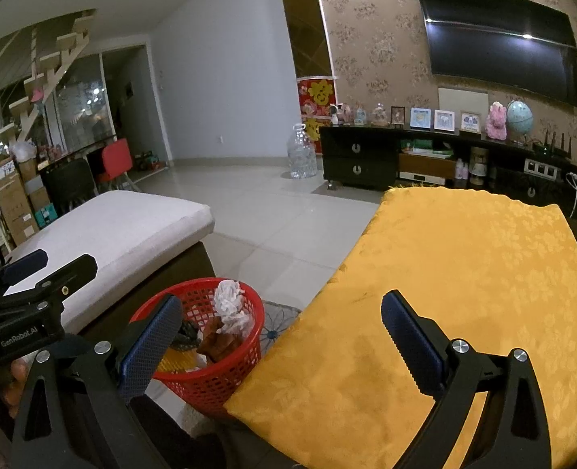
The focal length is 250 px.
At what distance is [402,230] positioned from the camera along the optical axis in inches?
17.93

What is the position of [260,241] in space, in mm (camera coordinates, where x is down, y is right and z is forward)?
(35, -143, 1265)

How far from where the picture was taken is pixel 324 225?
4.287 ft

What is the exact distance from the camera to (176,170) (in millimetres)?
3183

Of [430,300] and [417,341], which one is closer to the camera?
[417,341]

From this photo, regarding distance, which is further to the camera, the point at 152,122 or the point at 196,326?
the point at 152,122

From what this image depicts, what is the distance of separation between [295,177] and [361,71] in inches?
40.13

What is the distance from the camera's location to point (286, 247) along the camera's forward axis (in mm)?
1181

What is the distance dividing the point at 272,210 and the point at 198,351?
4.172 ft

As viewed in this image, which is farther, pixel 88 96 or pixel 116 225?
pixel 88 96

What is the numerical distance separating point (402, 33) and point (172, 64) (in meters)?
2.826

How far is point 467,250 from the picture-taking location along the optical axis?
0.371 meters

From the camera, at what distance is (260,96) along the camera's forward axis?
2.118m

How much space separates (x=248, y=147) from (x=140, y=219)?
7.059 feet

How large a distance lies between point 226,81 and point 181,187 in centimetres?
123.1

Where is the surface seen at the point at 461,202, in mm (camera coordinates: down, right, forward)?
(-75, 436, 515)

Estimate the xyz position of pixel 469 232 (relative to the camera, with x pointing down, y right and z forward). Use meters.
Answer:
(-0.002, 0.371, 0.413)

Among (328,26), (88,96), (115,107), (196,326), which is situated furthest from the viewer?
(115,107)

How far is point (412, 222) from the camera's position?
18.75 inches

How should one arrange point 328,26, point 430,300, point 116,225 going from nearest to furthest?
1. point 430,300
2. point 116,225
3. point 328,26

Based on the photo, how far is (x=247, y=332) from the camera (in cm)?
34.3

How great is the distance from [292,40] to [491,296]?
2174 mm

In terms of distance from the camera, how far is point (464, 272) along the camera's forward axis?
328 millimetres
